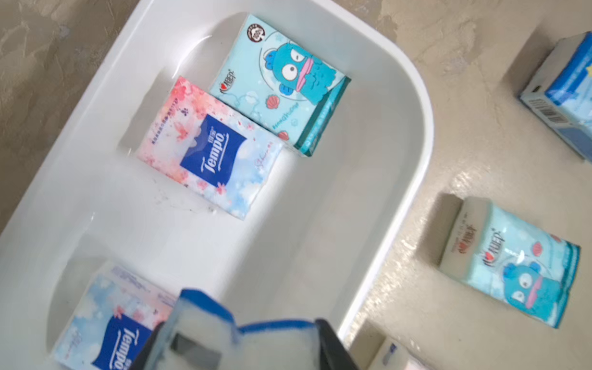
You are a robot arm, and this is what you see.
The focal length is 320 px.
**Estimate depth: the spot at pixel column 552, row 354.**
28.1 cm

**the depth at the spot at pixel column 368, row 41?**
17.2 cm

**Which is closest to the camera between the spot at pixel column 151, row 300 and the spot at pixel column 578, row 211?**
the spot at pixel column 151, row 300

